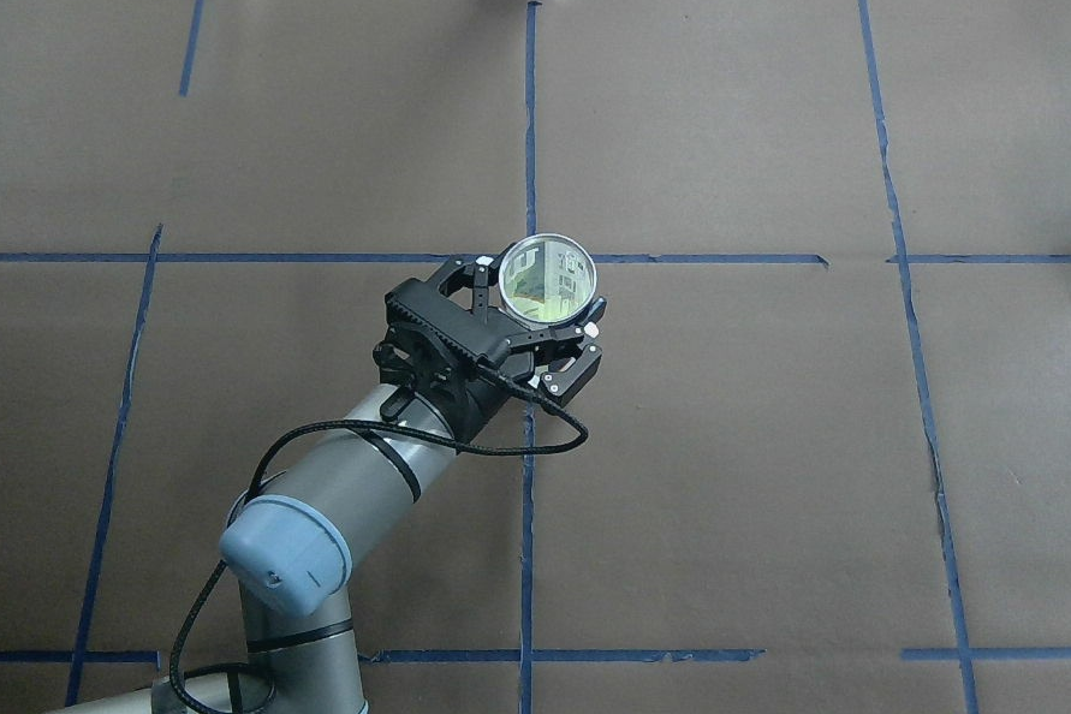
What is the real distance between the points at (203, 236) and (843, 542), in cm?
72.4
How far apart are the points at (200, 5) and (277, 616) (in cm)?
77.7
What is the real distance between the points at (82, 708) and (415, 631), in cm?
28.2
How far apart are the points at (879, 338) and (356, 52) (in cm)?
67.1
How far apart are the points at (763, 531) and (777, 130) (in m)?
0.458
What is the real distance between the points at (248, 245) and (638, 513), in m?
0.496
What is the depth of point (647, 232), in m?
0.906
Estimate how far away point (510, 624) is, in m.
0.764
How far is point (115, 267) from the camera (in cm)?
89.1
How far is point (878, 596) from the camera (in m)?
0.777
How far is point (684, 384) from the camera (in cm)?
85.0
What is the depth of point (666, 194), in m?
0.928
